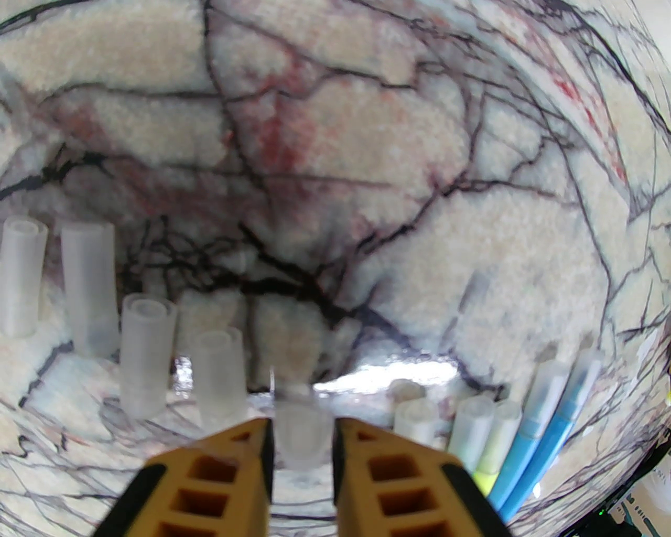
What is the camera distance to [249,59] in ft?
0.26

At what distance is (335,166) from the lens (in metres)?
0.09

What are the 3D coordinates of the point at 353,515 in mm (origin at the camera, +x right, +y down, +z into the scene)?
(10, 52, 54)

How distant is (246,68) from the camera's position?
7.8 centimetres

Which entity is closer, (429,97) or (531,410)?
(429,97)

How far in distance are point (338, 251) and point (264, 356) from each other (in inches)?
1.47

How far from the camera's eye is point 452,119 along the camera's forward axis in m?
0.09

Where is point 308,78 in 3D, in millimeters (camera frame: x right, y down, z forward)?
(1, -46, 81)

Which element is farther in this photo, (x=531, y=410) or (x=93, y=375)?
(x=531, y=410)

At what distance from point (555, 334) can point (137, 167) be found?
0.16 m

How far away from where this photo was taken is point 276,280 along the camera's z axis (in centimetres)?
9.4

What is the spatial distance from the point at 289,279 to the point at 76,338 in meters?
0.07

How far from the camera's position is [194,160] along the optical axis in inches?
3.28

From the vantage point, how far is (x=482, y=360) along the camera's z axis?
0.11m

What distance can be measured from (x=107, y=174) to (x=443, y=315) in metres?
0.11

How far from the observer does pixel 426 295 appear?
0.330 ft

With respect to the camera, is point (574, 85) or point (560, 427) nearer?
point (574, 85)
